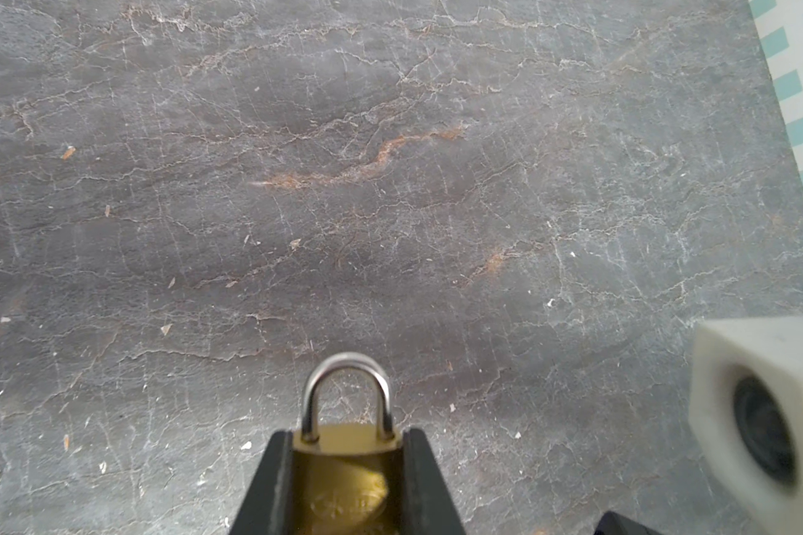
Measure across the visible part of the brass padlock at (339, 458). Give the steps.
Actual size ~ 2.2 cm
Opposite edges: (293, 458), (401, 458)
Size in the image = 401 - 293 = 108 px
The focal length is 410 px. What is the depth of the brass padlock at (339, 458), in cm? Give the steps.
Depth = focal length * actual size / size in the image = 410 * 2.2 / 108 = 8.4 cm
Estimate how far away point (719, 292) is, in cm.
38.0
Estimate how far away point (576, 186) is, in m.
0.36
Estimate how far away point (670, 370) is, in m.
0.34
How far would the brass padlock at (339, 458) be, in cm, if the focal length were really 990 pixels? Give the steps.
Depth = focal length * actual size / size in the image = 990 * 2.2 / 108 = 20.2 cm
